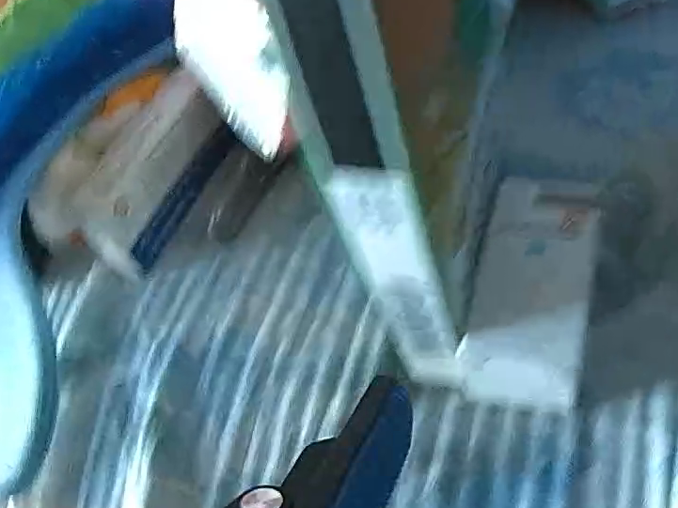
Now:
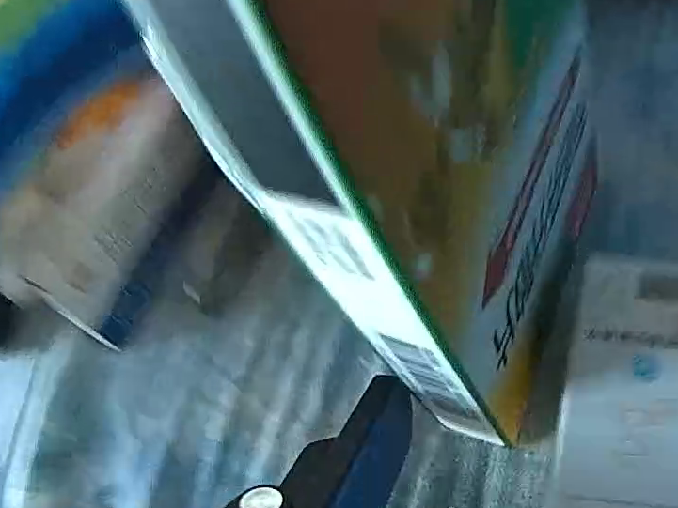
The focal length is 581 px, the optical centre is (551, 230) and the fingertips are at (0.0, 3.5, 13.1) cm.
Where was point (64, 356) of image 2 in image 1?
[94, 285]
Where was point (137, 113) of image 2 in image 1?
[171, 89]
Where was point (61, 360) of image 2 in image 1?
[92, 288]
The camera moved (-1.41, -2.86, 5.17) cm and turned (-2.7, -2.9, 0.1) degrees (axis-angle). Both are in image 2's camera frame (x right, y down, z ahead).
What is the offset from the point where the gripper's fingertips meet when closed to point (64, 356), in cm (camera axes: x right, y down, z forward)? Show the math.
In image 1: (94, 285)
Lens distortion: too large to triangulate
Depth by eye ≈ 14.1 cm
Right of the camera ≈ -16.5 cm
Down from the camera ≈ 4.3 cm
From the fingertips = (right, down, depth) - fingertips = (-16.5, 4.3, 14.1) - (0.0, 3.5, 13.1) = (-16.5, 0.8, 1.0) cm
Between the fingers? no
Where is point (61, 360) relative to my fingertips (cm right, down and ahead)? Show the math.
In image 1: (92, 288)
Lens distortion: too large to triangulate
Depth by eye ≈ 14.0 cm
Right of the camera ≈ -16.6 cm
Down from the camera ≈ 4.4 cm
From the fingertips = (right, down, depth) - fingertips = (-16.6, 4.4, 14.0) - (0.0, 3.5, 13.1) = (-16.6, 0.9, 0.9) cm
Between the fingers? no
